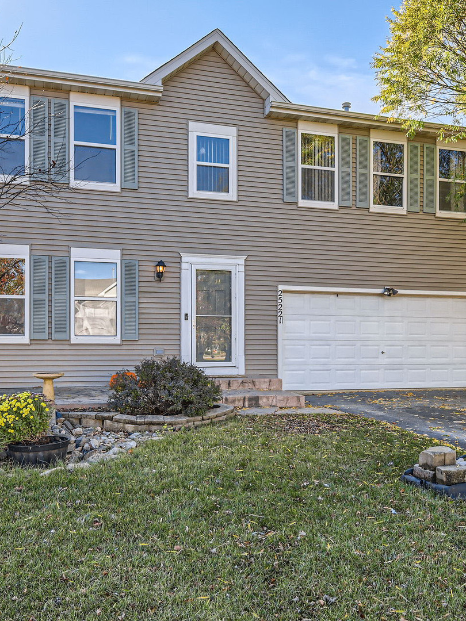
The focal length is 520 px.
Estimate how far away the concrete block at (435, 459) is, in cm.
428.5
